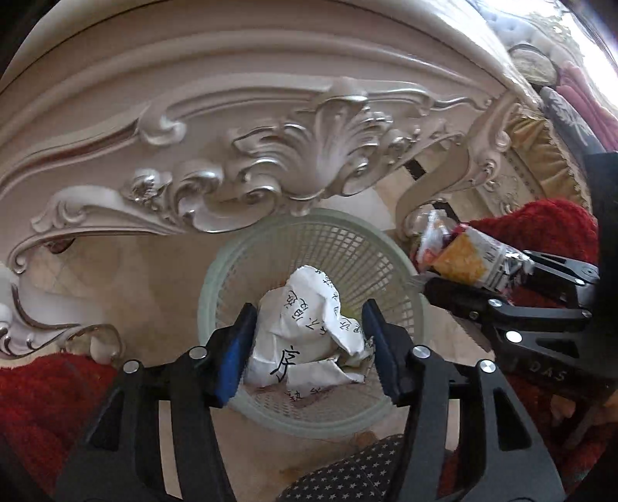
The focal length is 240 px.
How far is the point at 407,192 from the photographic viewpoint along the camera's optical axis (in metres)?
0.47

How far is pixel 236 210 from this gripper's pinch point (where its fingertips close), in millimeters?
96

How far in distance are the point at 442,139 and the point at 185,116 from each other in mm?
307

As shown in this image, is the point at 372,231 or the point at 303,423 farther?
the point at 372,231

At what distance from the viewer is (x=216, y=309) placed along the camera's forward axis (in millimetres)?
220

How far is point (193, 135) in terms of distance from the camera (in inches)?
4.07

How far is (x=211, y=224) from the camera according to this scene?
0.568 feet

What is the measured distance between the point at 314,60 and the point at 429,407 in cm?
14.2

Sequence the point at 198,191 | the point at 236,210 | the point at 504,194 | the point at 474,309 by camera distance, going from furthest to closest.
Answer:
1. the point at 504,194
2. the point at 236,210
3. the point at 198,191
4. the point at 474,309

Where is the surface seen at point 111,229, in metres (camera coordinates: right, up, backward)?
(-0.143, 0.015, -0.127)

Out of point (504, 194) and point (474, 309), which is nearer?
point (474, 309)

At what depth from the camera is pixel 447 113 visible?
7.97 inches

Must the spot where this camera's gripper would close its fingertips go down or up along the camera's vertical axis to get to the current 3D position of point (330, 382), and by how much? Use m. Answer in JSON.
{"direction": "down", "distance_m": 0.022}

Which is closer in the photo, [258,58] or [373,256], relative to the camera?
[258,58]

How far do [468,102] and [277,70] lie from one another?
25.9cm

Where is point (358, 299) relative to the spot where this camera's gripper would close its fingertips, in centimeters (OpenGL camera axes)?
(7.6, -4.0, -22.4)

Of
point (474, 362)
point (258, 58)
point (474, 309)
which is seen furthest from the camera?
point (474, 362)

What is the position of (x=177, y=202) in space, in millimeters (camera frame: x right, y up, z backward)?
(-86, 32, -137)

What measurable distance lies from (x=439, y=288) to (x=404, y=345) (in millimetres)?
60

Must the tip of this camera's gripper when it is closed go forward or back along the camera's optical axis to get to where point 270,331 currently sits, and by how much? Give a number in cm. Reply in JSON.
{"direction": "back", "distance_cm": 2.9}

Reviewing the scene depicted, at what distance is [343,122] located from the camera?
13.5 cm

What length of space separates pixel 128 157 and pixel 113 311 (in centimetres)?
44.1

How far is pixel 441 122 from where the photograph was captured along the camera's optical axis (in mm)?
217

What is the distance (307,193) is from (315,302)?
110 millimetres

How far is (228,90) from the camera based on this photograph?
8.6cm

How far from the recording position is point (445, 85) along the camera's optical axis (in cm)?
14.3

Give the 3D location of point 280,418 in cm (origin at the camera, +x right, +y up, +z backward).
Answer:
(-2.6, -15.6, -17.9)
